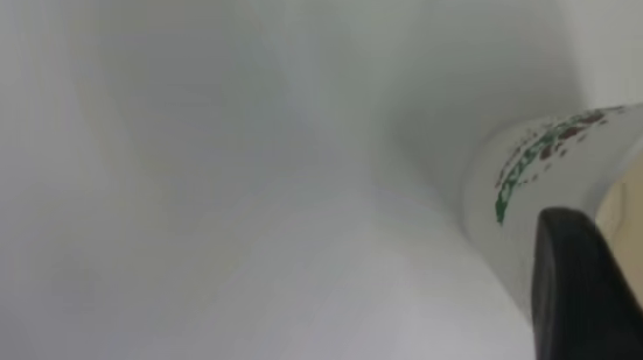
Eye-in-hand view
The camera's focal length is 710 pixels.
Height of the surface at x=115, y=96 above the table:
0.0 cm
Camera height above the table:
26.1 cm
